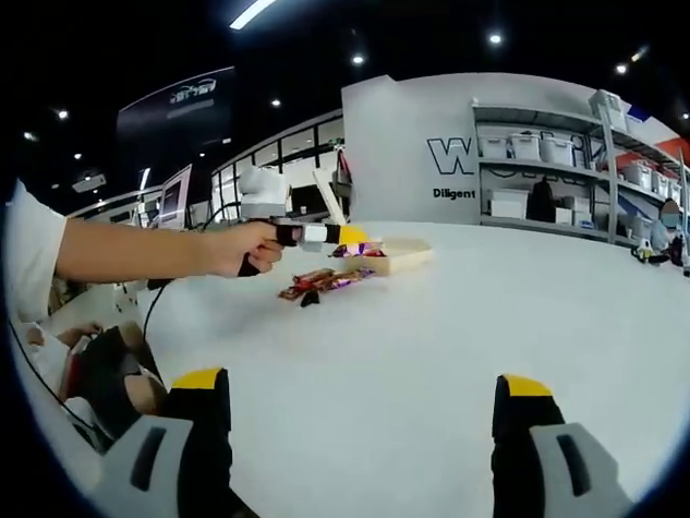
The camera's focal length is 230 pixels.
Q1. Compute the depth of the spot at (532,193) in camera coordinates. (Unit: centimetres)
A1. 170.7 centimetres.

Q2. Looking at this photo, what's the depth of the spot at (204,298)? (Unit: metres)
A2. 0.385 metres.

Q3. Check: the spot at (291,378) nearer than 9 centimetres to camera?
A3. No.

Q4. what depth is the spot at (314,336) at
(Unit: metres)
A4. 0.249 metres.

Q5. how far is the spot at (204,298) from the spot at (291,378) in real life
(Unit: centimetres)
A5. 30.6 centimetres.

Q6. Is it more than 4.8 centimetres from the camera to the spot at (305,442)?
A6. Yes.

